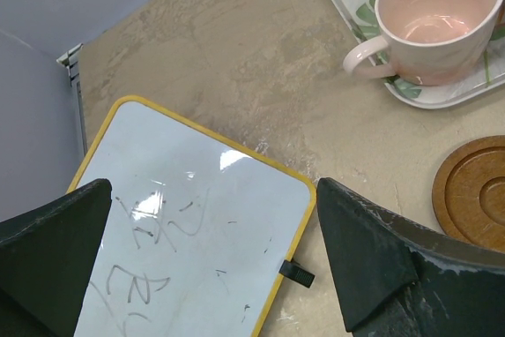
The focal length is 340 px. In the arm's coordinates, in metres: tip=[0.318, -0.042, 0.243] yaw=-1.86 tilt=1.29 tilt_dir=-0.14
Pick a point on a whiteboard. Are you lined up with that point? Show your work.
Whiteboard: pixel (204, 224)
Going straight down, the gripper lands at: (326, 238)
Error right in the picture ≈ -0.095 m
Error up in the picture ≈ 0.010 m
Picture right, in the arm's axes = (cos(yaw), sin(yaw)) = (cos(-1.86), sin(-1.86)) = (-0.285, -0.958)
Picture up, in the arm's axes = (-sin(yaw), cos(yaw)) = (0.958, -0.285)
Move = error right × picture right + error up × picture up = -0.095 × (-0.285, -0.958) + 0.010 × (0.958, -0.285) = (0.037, 0.088) m
New position = tip + move = (0.318, -0.042) + (0.037, 0.088) = (0.355, 0.046) m
Length of the move = √(0.037² + 0.088²) = 0.095 m
Lined up (within 0.02 m)? 0.095 ≥ 0.02, so no
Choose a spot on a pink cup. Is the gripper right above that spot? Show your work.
Pink cup: pixel (435, 10)
Going straight down, the gripper lands at: (326, 238)
Error right in the picture ≈ 0.137 m
Error up in the picture ≈ 0.199 m
Picture right, in the arm's axes = (cos(yaw), sin(yaw)) = (cos(-1.86), sin(-1.86)) = (-0.285, -0.958)
Picture up, in the arm's axes = (-sin(yaw), cos(yaw)) = (0.958, -0.285)
Move = error right × picture right + error up × picture up = 0.137 × (-0.285, -0.958) + 0.199 × (0.958, -0.285) = (0.152, -0.188) m
New position = tip + move = (0.318, -0.042) + (0.152, -0.188) = (0.470, -0.230) m
Length of the move = √(0.152² + (-0.188)²) = 0.242 m
Lined up (within 0.02 m)? 0.242 ≥ 0.02, so no
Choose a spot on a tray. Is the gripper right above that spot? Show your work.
Tray: pixel (355, 6)
Going straight down, the gripper lands at: (326, 238)
Error right in the picture ≈ 0.066 m
Error up in the picture ≈ 0.251 m
Picture right, in the arm's axes = (cos(yaw), sin(yaw)) = (cos(-1.86), sin(-1.86)) = (-0.285, -0.958)
Picture up, in the arm's axes = (-sin(yaw), cos(yaw)) = (0.958, -0.285)
Move = error right × picture right + error up × picture up = 0.066 × (-0.285, -0.958) + 0.251 × (0.958, -0.285) = (0.222, -0.135) m
New position = tip + move = (0.318, -0.042) + (0.222, -0.135) = (0.540, -0.177) m
Length of the move = √(0.222² + (-0.135)²) = 0.260 m
Lined up (within 0.02 m)? 0.260 ≥ 0.02, so no
